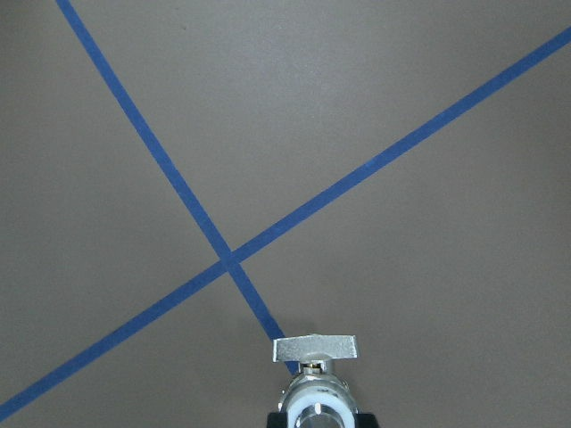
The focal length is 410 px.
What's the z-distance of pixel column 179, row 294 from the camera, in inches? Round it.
About 12 inches.
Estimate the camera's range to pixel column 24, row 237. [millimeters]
About 313 millimeters.
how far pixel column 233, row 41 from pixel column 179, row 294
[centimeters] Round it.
About 20 centimeters.
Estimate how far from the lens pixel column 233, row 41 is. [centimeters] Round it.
About 33 centimeters.
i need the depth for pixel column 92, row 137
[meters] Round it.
About 0.33 meters.
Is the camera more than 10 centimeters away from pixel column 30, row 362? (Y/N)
Y.
